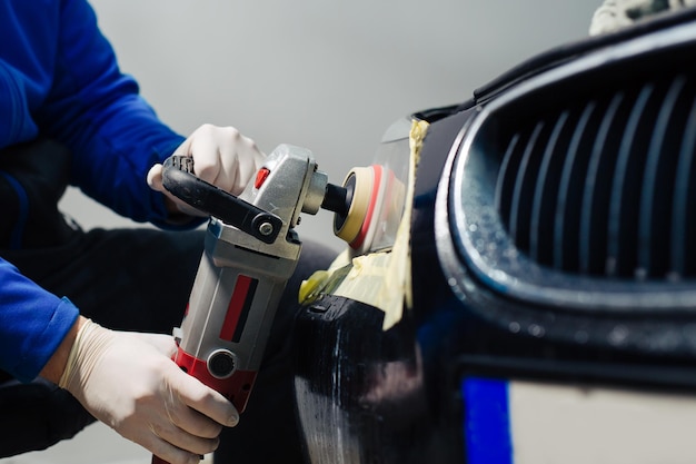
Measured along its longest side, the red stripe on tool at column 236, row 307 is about 61 millimetres.
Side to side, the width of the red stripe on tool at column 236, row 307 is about 18 millimetres.
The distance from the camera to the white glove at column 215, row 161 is 1027 millimetres.
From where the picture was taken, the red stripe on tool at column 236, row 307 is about 895 millimetres away.
